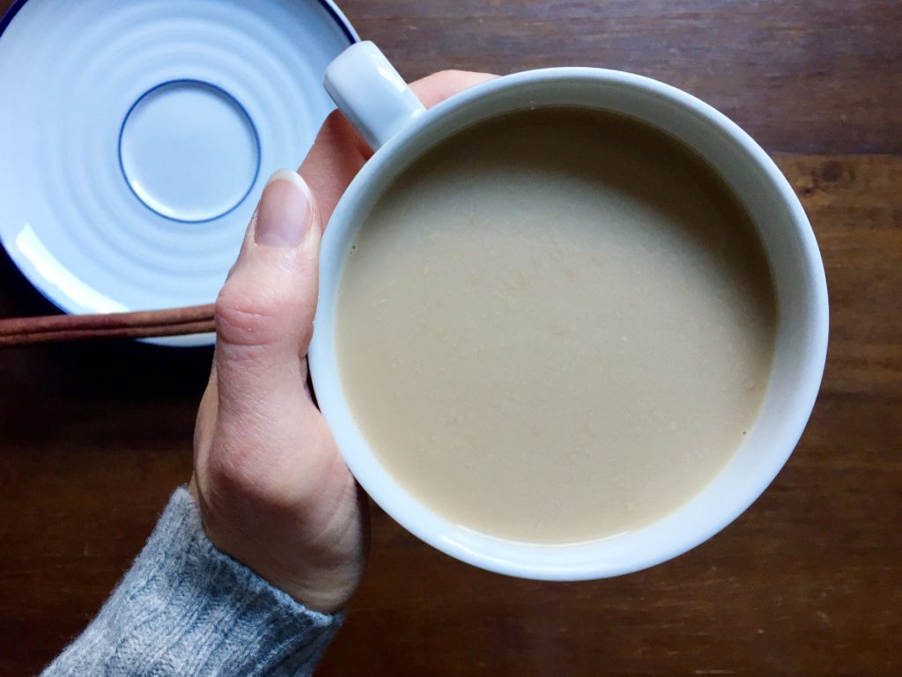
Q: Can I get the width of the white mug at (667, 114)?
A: 101 millimeters
